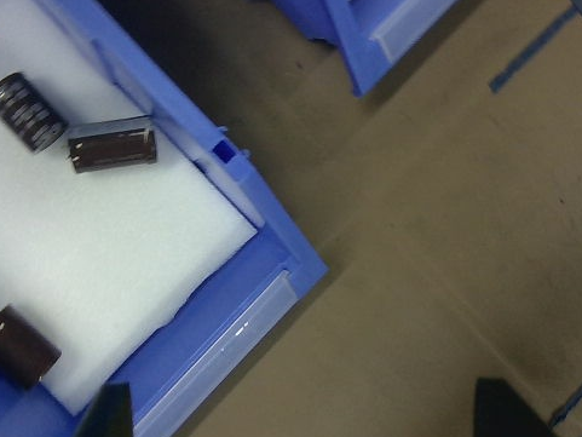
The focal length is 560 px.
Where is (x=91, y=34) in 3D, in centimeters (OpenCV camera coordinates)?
(-9.1, -8.4, 24.8)

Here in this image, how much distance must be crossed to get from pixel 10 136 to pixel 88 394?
173 millimetres

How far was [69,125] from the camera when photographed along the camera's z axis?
0.343 m

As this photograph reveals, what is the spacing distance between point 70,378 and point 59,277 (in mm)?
65

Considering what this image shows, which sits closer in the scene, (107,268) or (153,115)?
(153,115)

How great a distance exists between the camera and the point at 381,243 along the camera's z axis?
431 mm

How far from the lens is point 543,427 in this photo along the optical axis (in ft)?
0.411

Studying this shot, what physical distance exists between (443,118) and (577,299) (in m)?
0.187

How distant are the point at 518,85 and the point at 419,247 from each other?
15.0cm

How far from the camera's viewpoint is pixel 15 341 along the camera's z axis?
338 mm

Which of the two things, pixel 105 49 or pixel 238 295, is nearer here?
pixel 105 49

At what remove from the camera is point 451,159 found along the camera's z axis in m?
0.437

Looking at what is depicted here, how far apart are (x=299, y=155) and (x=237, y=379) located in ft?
0.562

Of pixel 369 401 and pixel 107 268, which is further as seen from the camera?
pixel 369 401

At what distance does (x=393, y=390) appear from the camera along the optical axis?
1.453 ft

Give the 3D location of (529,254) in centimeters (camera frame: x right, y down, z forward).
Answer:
(18.9, 2.9, 45.7)

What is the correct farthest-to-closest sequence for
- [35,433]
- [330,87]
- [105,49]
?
[330,87] → [35,433] → [105,49]

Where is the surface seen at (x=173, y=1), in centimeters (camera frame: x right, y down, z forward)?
(-8.3, -15.3, 38.5)

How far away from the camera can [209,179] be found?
1.194 feet

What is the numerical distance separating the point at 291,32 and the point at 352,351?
0.243 meters

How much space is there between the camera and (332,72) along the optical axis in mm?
413

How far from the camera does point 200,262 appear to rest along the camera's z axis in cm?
37.4

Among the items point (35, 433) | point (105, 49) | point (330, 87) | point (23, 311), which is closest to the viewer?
point (105, 49)
